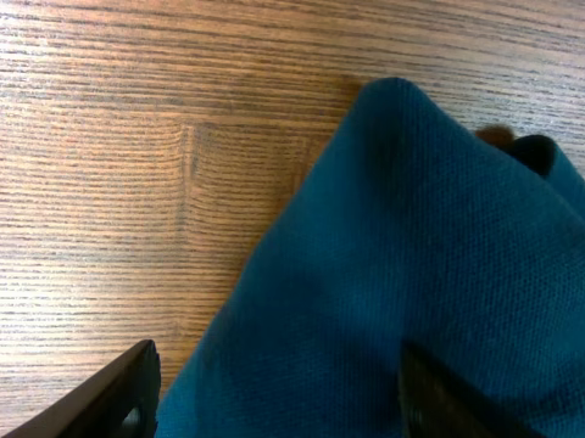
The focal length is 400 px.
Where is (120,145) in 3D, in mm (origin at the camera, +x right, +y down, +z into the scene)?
(-53, -23, 119)

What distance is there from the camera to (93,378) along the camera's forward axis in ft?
0.23

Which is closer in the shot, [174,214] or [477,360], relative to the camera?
[477,360]

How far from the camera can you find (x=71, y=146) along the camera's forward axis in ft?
0.38

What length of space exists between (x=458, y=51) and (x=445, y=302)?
84 mm

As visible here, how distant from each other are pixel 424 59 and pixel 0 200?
140 mm

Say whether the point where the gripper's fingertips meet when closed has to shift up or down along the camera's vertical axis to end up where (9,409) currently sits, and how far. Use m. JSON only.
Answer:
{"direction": "down", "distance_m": 0.040}

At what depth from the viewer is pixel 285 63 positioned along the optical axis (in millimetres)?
120

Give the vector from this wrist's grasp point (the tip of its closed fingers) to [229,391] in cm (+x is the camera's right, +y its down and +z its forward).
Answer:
(-1.2, 1.0, 0.5)

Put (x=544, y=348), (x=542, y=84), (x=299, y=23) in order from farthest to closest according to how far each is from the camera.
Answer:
(x=542, y=84), (x=299, y=23), (x=544, y=348)

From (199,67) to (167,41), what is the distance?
1.1cm

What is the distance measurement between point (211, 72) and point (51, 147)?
5.3cm

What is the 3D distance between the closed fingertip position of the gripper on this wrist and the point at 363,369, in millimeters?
21

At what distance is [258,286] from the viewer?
0.11 m

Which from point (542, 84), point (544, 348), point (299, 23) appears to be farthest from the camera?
point (542, 84)

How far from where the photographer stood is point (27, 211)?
12.1 cm

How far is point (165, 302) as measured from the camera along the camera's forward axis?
0.14 metres

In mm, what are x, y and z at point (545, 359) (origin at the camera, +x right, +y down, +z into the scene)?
(58, 32, 91)

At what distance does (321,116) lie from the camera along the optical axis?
0.13 meters

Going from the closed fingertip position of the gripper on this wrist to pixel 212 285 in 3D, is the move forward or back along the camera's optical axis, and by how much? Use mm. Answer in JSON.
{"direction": "forward", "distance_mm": 49}

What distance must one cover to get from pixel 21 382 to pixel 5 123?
98mm

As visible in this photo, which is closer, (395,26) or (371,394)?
(371,394)

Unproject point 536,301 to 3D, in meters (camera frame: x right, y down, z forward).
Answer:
(0.056, 0.019, 0.091)

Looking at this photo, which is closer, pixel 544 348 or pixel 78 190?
pixel 544 348

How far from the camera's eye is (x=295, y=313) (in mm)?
101

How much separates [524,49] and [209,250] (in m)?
0.13

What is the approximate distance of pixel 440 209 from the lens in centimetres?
9.4
